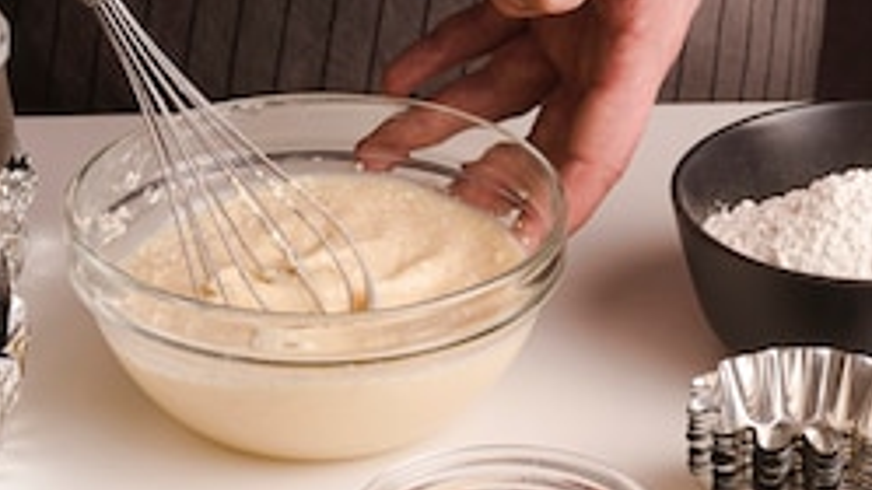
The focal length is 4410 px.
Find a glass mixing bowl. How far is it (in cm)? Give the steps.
Position in the image: (306, 344)
Opposite edges: (92, 313), (565, 246)
Span in the image = √((565 - 92)² + (313 - 246)²) = 478 px
True span ≈ 15.7 cm
Depth = focal length · true span / span in the image = 4410 · 15.7 / 478 = 144.8 cm
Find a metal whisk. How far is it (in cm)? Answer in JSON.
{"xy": [190, 134], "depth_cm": 158.0}
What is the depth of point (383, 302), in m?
1.468
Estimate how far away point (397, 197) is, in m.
1.544
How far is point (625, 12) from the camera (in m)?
1.578
